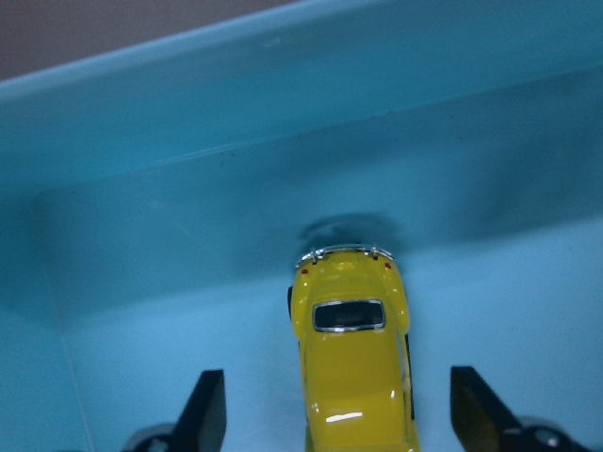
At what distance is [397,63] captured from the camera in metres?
0.120

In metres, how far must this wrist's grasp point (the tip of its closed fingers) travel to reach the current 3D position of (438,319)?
0.054

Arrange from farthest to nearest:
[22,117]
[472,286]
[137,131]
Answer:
[472,286] → [137,131] → [22,117]

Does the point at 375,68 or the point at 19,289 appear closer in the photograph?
the point at 375,68

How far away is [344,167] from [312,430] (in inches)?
4.08

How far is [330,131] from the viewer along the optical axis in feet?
0.595

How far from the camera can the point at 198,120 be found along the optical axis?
139 millimetres

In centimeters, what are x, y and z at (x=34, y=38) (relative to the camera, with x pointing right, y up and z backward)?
(-12.4, 8.4, -19.6)

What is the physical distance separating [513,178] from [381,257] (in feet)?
0.208

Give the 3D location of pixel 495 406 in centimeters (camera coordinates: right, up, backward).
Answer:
(5.5, -5.3, -12.7)

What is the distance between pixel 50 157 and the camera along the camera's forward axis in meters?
0.148

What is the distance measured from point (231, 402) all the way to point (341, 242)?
89 millimetres

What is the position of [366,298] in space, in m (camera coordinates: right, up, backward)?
(0.022, -0.027, -0.157)

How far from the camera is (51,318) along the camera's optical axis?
7.98 inches

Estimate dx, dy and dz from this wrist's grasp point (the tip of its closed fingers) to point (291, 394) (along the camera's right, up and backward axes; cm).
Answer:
(-1.8, -1.6, -3.5)

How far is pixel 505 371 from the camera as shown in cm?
18.3

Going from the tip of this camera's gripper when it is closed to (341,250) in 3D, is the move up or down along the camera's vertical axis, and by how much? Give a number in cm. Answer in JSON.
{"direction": "up", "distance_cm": 5.0}

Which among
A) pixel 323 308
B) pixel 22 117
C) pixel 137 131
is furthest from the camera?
pixel 323 308

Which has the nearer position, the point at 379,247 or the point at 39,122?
the point at 39,122

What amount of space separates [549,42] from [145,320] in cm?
19.0

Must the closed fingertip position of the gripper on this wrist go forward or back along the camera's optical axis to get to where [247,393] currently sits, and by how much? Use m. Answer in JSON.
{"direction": "forward", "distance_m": 0.037}

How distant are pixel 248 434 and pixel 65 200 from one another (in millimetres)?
136

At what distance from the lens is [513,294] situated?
7.06 inches

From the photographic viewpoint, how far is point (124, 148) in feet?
0.511

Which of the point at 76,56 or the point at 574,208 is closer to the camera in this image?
the point at 574,208

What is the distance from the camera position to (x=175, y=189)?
0.191 m

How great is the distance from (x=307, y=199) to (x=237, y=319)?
62 millimetres
